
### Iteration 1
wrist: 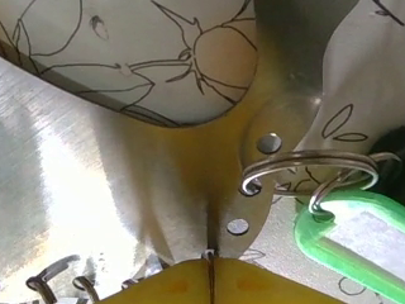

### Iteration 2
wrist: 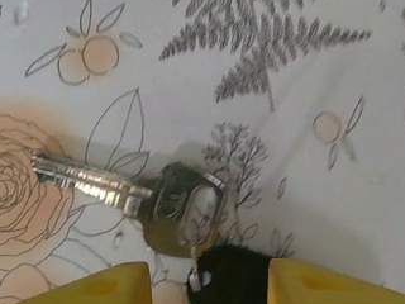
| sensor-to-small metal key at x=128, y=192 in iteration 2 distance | 13.5 centimetres. |
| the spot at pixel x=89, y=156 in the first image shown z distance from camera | 8.9 centimetres. |
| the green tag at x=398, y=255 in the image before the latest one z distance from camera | 9.7 centimetres. |
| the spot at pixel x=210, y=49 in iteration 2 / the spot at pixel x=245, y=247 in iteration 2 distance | 5.5 centimetres. |
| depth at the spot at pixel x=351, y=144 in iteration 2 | 14.1 centimetres. |
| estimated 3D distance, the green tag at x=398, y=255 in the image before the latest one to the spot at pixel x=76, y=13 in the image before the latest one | 7.4 centimetres. |
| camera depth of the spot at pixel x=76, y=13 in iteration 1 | 7.6 centimetres. |
